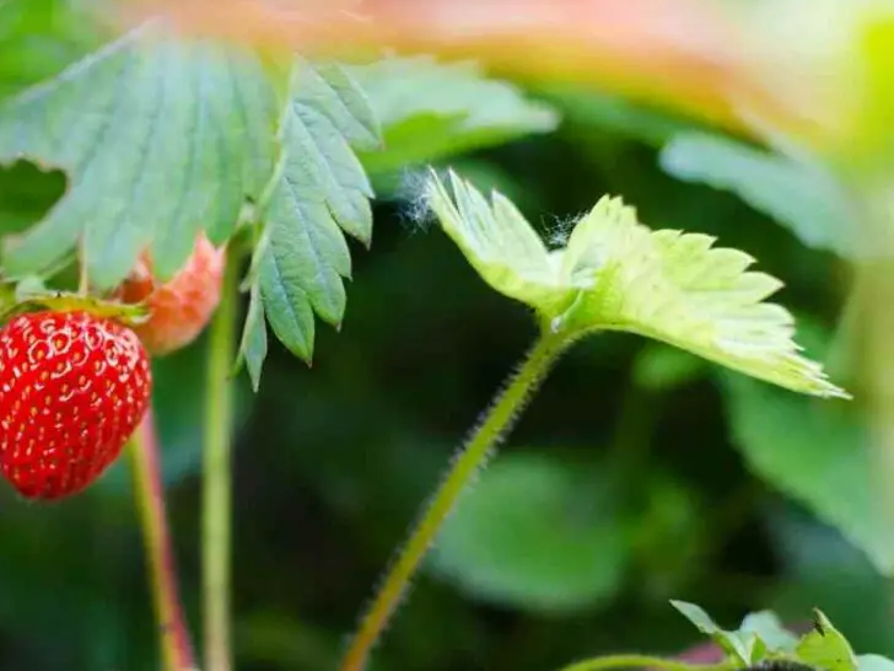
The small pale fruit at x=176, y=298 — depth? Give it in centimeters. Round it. 24
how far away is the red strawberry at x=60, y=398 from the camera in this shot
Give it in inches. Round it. 9
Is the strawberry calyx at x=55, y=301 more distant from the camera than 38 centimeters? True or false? False
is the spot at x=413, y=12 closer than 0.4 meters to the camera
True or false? True
